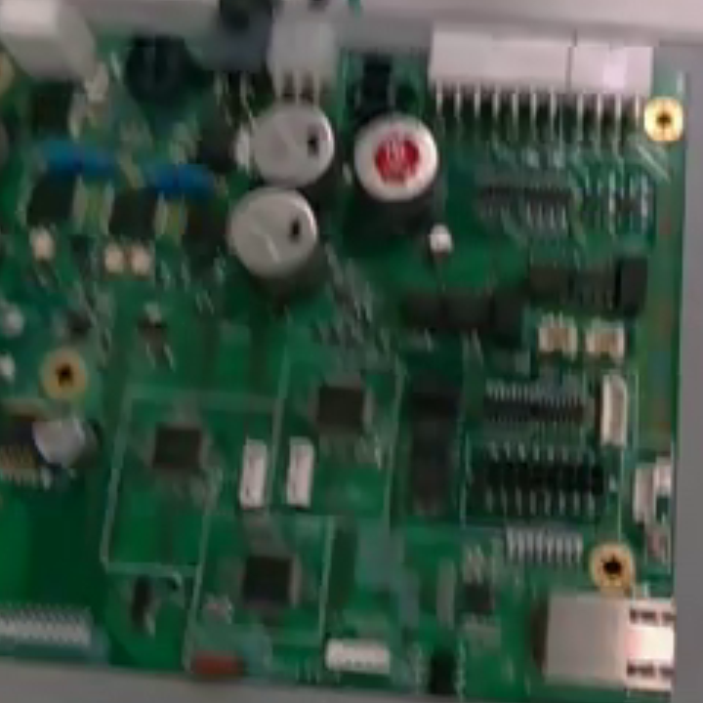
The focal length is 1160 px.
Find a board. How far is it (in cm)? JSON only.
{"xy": [475, 432], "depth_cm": 24.6}
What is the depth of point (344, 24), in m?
0.268
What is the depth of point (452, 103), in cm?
26.0
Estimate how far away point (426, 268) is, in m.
0.255
